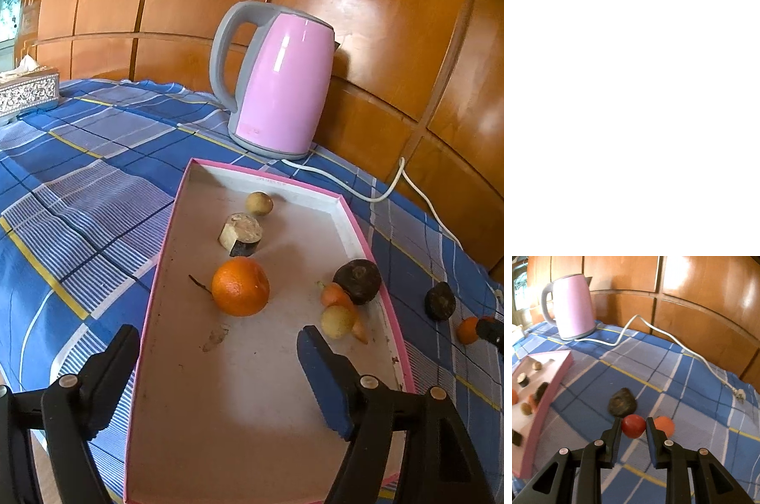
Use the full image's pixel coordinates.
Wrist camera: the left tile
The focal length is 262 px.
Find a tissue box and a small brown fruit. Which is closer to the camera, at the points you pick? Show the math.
Tissue box: at (21, 94), depth ≈ 34.2 cm
Small brown fruit: at (259, 203), depth ≈ 25.2 cm
Depths: 25.2 < 34.2
Answer: small brown fruit
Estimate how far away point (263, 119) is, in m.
0.34
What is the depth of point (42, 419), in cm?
5.5
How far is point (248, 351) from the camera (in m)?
0.17
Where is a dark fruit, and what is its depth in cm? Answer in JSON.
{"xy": [356, 280], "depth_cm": 19.8}
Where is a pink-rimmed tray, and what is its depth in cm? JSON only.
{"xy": [151, 314], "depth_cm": 15.0}
